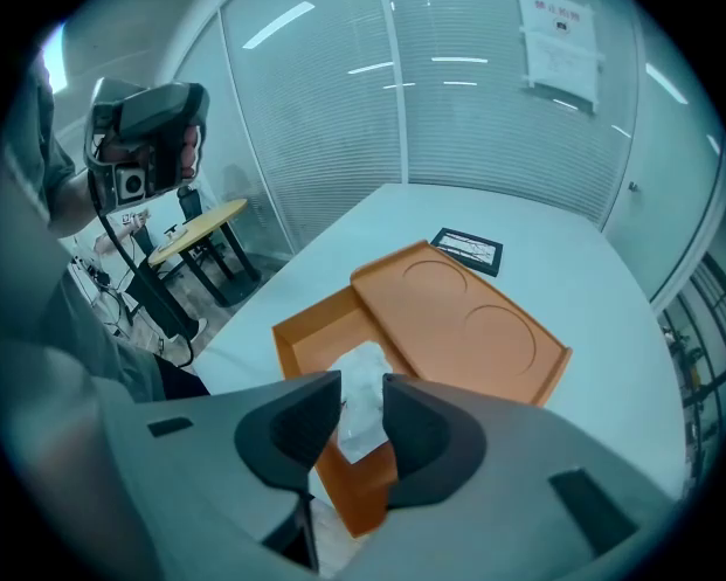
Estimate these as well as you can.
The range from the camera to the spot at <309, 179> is 100.9 cm.
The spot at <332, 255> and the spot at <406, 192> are 49.9 cm apart.
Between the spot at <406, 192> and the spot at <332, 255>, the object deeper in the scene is the spot at <406, 192>.
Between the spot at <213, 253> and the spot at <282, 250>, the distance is 81.2 cm.
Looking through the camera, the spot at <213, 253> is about 157.2 cm away.
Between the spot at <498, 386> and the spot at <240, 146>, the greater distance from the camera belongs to the spot at <240, 146>.
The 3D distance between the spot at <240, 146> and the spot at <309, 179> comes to 73.8 cm.
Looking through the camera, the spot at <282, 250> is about 175.0 cm away.
